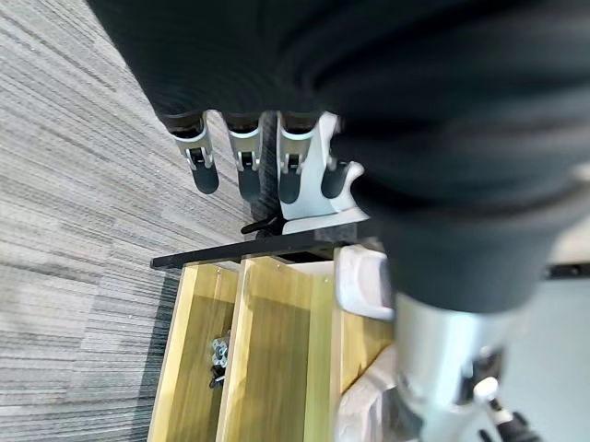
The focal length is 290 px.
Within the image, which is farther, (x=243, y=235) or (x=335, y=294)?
(x=243, y=235)

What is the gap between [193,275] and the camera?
63.2cm

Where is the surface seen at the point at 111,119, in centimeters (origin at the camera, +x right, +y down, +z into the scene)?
(-41.6, -26.1, 62.7)

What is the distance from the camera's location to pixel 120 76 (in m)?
0.650

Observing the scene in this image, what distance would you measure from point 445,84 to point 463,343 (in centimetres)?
5.1

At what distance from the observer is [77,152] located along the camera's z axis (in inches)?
22.47

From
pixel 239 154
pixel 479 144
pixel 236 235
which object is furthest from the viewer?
pixel 236 235

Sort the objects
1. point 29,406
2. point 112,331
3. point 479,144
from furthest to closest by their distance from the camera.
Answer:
point 112,331
point 29,406
point 479,144

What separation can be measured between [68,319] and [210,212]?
0.399m

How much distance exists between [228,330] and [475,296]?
68.5 centimetres

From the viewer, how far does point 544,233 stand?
5.8cm

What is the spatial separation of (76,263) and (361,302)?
53.4cm

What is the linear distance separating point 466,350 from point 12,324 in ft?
2.172

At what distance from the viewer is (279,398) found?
53.2cm

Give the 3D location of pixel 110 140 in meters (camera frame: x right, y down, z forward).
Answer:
(-0.413, -0.213, 0.620)

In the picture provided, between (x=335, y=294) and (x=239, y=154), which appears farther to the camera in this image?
(x=335, y=294)

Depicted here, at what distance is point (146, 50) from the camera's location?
0.200 ft

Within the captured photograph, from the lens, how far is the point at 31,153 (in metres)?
0.512

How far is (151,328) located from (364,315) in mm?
493

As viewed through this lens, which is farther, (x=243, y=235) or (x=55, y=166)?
(x=243, y=235)

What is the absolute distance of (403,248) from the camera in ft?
0.229

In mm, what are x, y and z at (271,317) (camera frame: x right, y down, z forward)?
(-57, 147, 539)

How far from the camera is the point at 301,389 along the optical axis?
58.4 centimetres
